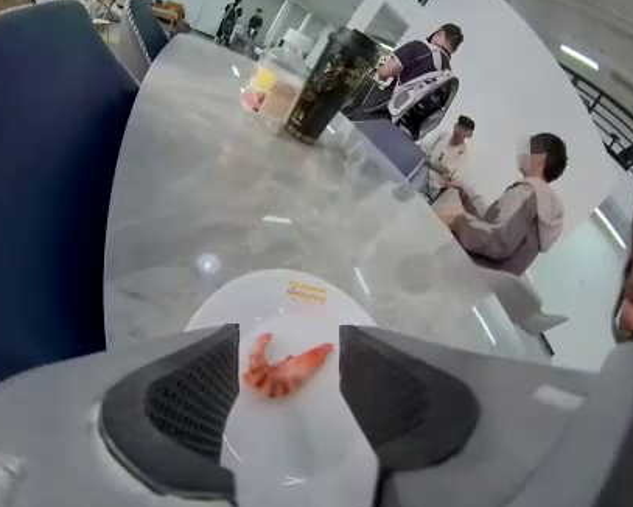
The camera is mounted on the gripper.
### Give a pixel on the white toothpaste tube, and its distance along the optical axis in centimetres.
I'd need a view that shows the white toothpaste tube, and this one doesn't.

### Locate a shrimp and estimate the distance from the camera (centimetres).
x=286, y=369, 13 centimetres

